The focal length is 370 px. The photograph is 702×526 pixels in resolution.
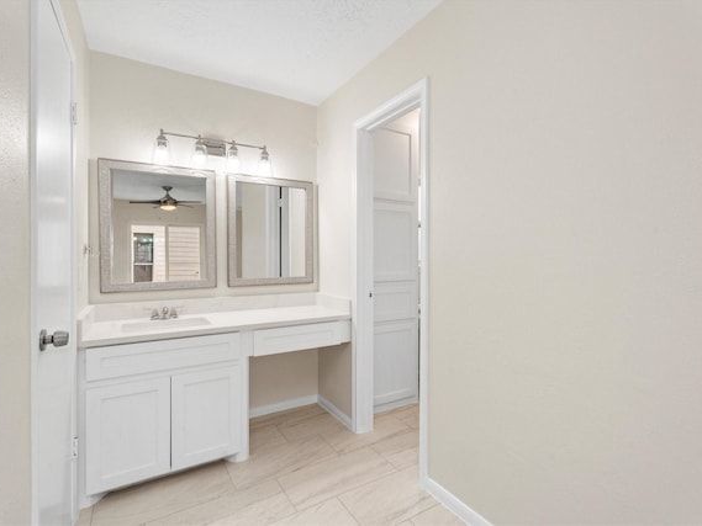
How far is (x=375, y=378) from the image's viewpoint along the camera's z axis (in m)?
2.90

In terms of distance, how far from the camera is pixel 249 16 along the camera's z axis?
198 cm

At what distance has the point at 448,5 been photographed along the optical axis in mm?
1790

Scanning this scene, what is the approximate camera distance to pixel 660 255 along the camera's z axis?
1066 mm

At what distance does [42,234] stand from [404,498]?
195cm

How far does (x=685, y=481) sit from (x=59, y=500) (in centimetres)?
212

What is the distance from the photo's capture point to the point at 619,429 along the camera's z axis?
1.17 meters

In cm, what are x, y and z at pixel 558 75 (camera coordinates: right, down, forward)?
(75, -68, 133)

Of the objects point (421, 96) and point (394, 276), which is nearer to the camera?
point (421, 96)

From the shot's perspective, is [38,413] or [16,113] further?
[38,413]

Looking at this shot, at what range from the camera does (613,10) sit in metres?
1.16

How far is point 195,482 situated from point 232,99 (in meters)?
2.54

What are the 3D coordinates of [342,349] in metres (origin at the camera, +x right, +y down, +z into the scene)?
(-0.06, 0.65, 2.79)

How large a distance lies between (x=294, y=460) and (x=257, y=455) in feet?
0.80

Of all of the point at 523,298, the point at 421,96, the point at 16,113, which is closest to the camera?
the point at 16,113

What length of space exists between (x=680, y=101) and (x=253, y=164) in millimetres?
2493

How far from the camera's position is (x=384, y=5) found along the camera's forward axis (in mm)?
1874

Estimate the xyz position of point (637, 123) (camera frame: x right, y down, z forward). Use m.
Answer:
(0.88, -0.43, 1.11)

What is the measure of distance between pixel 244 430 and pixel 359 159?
1895mm

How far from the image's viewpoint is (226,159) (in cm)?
272

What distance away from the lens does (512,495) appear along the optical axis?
4.98 ft

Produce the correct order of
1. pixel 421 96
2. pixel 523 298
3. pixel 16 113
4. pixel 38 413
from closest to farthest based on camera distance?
pixel 16 113, pixel 38 413, pixel 523 298, pixel 421 96

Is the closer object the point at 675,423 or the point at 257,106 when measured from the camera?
the point at 675,423
